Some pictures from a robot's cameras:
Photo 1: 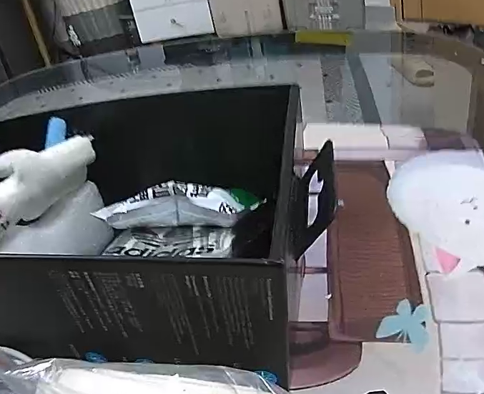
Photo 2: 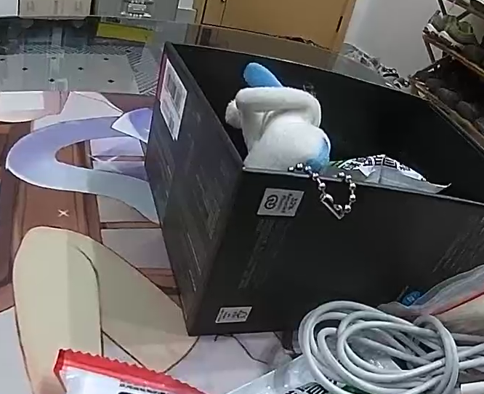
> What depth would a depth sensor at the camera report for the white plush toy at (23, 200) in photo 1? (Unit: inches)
In camera coordinates, the white plush toy at (23, 200) in photo 1 has a depth of 7.3 inches.
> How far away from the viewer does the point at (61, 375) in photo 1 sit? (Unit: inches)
Seen from the camera, the point at (61, 375) in photo 1 lies at a depth of 4.2 inches.
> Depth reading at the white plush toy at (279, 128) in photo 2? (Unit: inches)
The white plush toy at (279, 128) in photo 2 sits 7.2 inches from the camera.
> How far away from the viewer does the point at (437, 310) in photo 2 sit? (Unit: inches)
As far as I can tell, the point at (437, 310) in photo 2 is 6.5 inches from the camera.
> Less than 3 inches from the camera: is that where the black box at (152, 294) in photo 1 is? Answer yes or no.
No
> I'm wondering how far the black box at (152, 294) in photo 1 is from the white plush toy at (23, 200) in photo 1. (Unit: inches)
Taking depth into account, the white plush toy at (23, 200) in photo 1 and the black box at (152, 294) in photo 1 are 3.8 inches apart.
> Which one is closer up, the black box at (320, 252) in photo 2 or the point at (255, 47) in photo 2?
Looking at the black box at (320, 252) in photo 2 and the point at (255, 47) in photo 2, the camera sits closer to the black box at (320, 252) in photo 2.
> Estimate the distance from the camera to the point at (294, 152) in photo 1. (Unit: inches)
The point at (294, 152) in photo 1 has a depth from the camera of 6.2 inches.
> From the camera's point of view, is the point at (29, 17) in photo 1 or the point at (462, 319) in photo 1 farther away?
For the point at (462, 319) in photo 1 versus the point at (29, 17) in photo 1, the deeper object is the point at (29, 17) in photo 1.
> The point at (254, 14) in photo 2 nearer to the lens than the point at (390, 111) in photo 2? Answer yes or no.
No
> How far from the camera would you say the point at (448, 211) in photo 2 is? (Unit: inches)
As far as I can tell, the point at (448, 211) in photo 2 is 6.5 inches from the camera.
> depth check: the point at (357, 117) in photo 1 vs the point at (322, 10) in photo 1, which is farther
Of the two, the point at (357, 117) in photo 1 and the point at (322, 10) in photo 1, the farther is the point at (322, 10) in photo 1.
